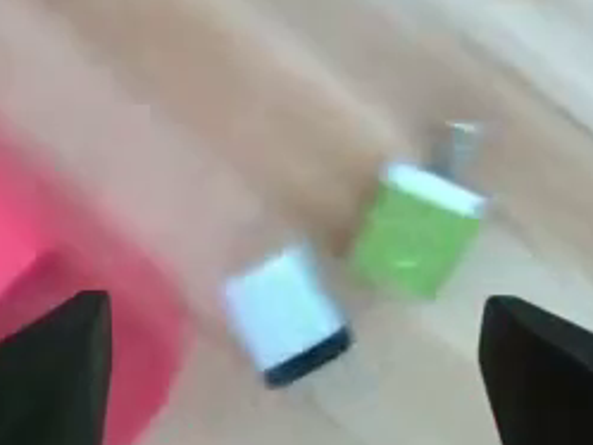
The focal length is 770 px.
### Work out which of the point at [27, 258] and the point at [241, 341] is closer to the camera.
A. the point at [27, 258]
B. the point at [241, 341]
A. the point at [27, 258]

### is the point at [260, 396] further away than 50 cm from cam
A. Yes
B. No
B. No

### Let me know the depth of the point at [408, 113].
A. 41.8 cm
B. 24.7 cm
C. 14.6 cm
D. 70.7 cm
B. 24.7 cm

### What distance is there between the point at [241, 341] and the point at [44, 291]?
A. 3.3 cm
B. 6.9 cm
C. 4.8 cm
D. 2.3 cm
B. 6.9 cm

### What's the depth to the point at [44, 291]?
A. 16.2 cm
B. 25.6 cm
B. 25.6 cm

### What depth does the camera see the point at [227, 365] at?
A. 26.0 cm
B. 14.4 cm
A. 26.0 cm

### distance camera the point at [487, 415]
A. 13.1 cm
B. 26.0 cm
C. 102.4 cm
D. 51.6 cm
B. 26.0 cm

